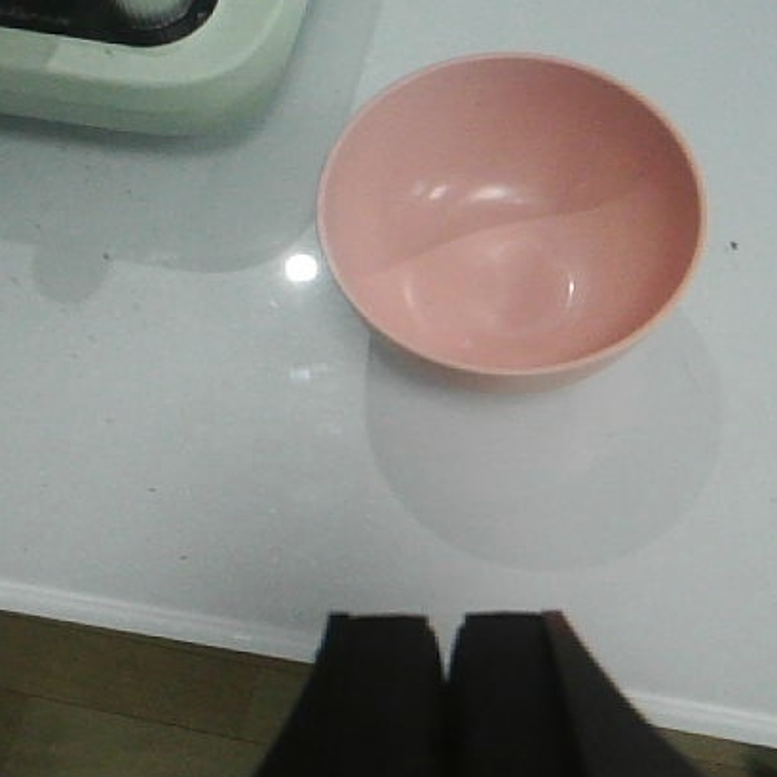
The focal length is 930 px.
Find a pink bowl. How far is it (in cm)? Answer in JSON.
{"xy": [513, 211], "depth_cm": 37.8}
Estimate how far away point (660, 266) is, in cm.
34.5
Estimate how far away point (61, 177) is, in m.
0.405
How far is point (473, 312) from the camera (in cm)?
36.2
